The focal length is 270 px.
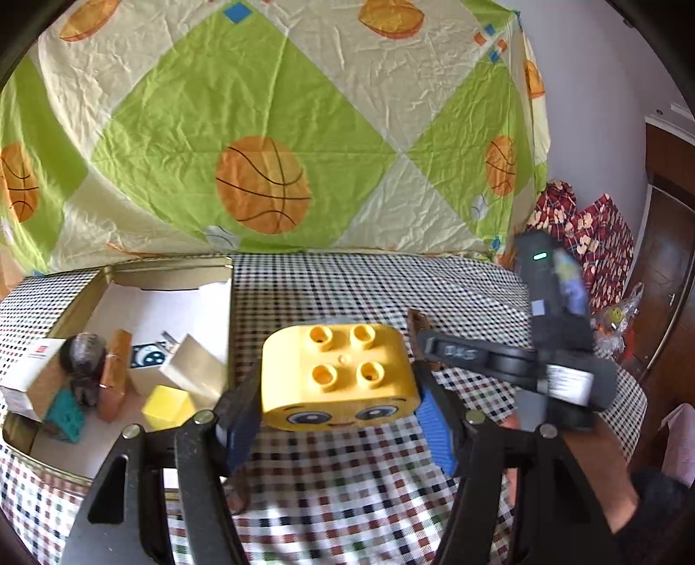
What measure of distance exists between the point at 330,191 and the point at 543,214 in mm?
698

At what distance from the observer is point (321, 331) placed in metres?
0.095

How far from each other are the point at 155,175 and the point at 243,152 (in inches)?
5.73

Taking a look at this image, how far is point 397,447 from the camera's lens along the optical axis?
180 millimetres

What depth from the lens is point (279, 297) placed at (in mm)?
350

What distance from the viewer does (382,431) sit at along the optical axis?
19.2cm

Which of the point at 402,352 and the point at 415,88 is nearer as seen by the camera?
the point at 402,352

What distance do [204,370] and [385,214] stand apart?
1.363ft

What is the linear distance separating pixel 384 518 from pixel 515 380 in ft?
0.393

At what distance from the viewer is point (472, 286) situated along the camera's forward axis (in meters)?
0.479

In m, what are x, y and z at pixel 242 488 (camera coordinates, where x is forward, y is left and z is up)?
(0.120, 0.057, -0.113)

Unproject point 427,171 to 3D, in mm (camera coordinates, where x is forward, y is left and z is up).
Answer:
(462, -172, 247)

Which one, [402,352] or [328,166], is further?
[328,166]

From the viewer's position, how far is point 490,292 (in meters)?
0.472

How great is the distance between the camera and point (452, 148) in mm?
452

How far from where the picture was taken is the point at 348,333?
0.096 m

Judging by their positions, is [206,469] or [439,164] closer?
[206,469]

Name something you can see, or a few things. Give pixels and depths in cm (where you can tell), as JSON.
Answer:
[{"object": "white carton", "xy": [30, 383]}, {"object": "small yellow cube", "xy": [167, 406], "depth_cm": 14.2}, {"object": "checked cloth", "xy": [347, 282], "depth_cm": 41.8}]
